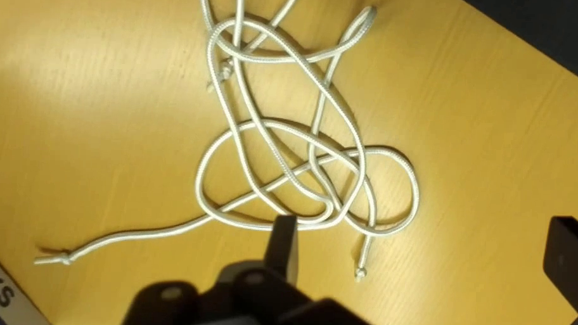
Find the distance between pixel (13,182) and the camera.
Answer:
431 mm
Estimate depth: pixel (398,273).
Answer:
444 mm
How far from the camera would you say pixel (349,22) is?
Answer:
361 mm
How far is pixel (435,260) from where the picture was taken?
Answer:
437 mm
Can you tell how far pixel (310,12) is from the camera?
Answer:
361 mm
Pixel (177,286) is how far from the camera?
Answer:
111 mm
